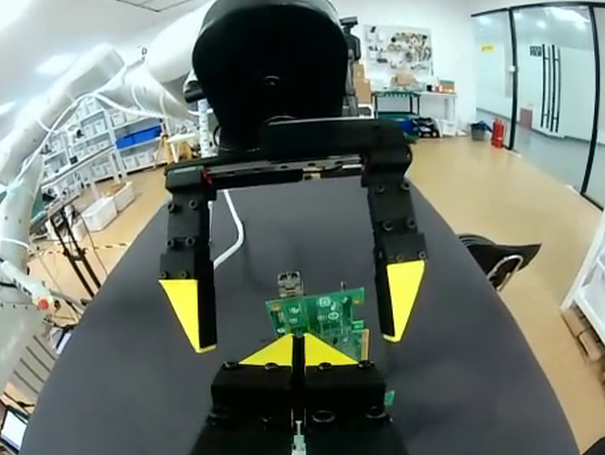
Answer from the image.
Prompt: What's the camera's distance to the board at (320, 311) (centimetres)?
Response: 17.2

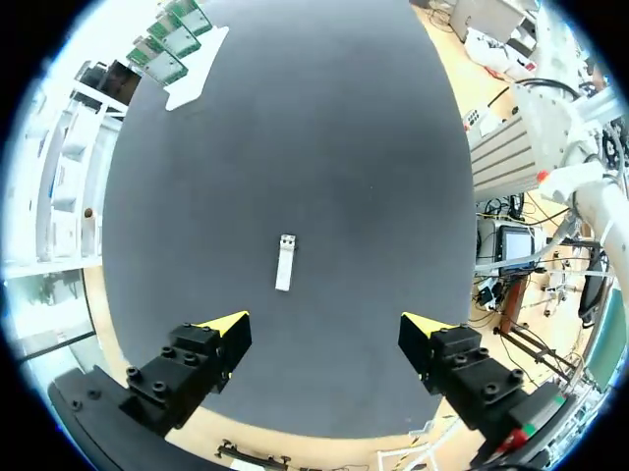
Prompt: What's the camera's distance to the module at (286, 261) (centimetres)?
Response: 20.5

